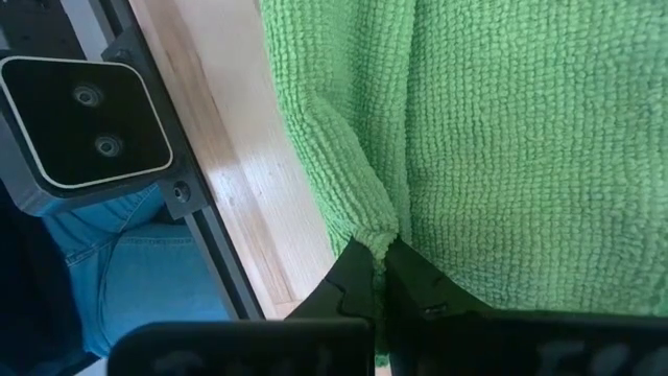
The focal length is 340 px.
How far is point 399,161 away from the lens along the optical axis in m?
0.107

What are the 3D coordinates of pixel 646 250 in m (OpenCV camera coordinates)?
(0.080, 0.016, 0.086)

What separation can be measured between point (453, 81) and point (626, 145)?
0.046 m

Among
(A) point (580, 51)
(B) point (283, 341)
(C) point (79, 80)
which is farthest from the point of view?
(C) point (79, 80)

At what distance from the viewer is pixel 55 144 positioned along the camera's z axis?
0.352 ft

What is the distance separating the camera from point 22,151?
0.331ft

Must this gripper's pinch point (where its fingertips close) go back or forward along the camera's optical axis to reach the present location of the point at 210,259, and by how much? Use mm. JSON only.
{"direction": "forward", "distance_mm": 43}

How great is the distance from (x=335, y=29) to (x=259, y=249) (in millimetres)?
86

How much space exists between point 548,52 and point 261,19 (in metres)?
0.088

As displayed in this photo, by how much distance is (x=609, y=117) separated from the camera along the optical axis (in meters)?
0.085

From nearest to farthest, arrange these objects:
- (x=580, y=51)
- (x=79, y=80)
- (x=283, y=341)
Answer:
(x=283, y=341), (x=580, y=51), (x=79, y=80)

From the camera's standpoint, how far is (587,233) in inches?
3.60

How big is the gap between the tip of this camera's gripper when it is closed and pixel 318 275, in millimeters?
29

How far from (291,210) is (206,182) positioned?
0.043 meters

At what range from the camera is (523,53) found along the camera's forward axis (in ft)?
0.290

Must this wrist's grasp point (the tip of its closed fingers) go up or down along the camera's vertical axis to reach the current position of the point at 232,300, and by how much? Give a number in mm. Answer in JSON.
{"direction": "down", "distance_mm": 31}

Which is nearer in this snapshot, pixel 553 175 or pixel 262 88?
pixel 553 175

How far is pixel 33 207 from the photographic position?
0.357 feet

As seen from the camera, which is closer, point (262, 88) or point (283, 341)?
point (283, 341)

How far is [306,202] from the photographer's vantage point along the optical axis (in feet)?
0.403

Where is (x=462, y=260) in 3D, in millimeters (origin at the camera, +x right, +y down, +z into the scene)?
(39, 22, 104)

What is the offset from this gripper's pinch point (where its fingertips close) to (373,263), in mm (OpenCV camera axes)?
(-2, 0, -25)

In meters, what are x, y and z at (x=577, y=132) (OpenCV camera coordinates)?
(0.063, -0.015, 0.089)

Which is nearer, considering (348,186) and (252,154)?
(348,186)

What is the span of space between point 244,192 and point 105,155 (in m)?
0.049

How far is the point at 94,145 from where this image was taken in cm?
11.6

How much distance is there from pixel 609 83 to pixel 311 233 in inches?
3.84
